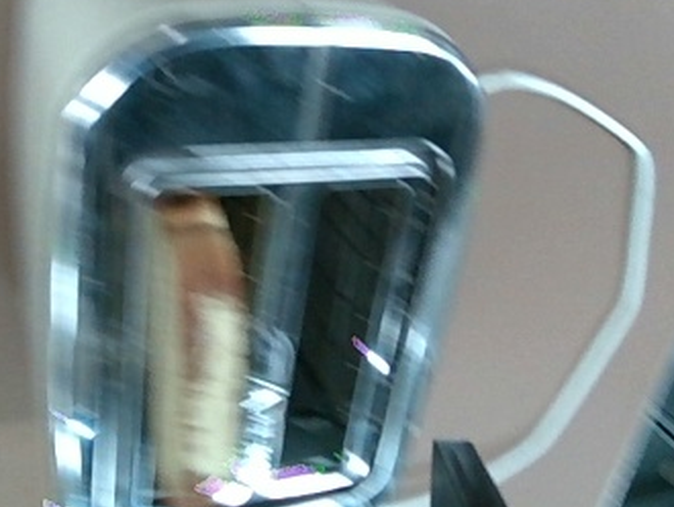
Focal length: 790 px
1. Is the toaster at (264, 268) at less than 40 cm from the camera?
yep
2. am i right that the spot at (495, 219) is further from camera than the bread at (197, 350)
yep
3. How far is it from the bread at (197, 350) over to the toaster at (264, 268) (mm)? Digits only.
42
